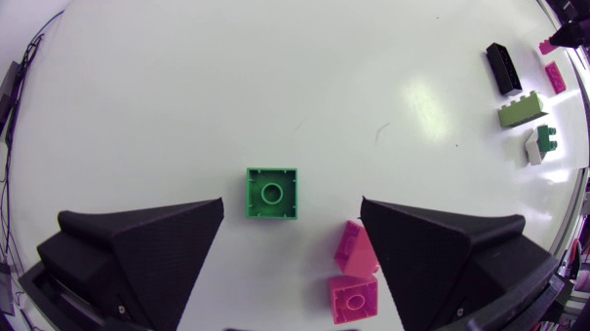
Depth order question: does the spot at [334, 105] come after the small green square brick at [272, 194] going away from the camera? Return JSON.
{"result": true}

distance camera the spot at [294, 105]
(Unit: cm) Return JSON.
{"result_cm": 16.2}

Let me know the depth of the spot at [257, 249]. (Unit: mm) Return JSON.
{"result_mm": 151}

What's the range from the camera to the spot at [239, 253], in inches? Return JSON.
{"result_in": 5.9}

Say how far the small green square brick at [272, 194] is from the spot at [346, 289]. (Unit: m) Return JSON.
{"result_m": 0.084}

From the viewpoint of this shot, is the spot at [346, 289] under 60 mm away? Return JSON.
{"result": false}

